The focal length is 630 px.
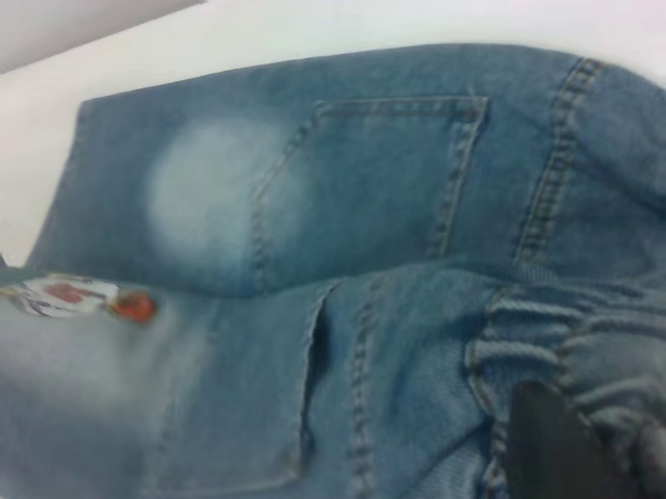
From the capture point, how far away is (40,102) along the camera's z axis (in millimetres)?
592

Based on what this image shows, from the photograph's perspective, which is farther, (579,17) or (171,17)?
(171,17)

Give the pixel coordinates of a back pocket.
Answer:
[385, 176]

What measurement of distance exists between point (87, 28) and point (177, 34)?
0.161 meters

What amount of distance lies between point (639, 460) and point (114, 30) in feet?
1.892

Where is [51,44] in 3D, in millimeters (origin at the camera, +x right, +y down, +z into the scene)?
(-273, -209, 632)

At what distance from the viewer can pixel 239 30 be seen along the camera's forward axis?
43.4 cm

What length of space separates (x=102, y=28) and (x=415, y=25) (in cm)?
36.1

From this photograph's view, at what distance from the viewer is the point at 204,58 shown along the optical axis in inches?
17.68

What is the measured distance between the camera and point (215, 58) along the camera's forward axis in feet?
1.446

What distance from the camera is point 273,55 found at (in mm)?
404

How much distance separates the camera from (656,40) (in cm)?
25.6

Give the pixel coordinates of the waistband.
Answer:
[582, 333]

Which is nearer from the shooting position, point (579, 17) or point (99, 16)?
point (579, 17)

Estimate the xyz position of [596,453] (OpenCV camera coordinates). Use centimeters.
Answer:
(4.1, 3.0, 9.7)

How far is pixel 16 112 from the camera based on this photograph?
0.620 meters

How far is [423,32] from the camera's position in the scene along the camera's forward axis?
333 mm

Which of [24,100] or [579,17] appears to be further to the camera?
[24,100]

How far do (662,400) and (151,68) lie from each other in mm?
458
